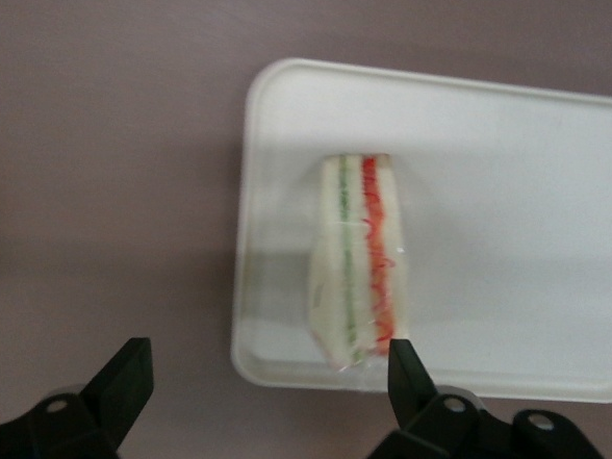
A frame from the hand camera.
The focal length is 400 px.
Which is the closer one to the gripper tips, the cream tray located at (510, 221) or the sandwich located at (361, 260)? Answer: sandwich
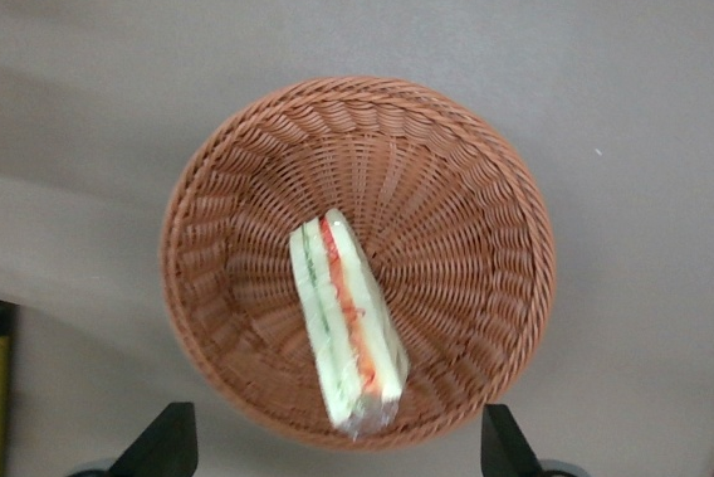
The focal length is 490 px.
Which is the closer one to the gripper tips, the sandwich located at (346, 324) or the basket located at (502, 210)? Answer: sandwich
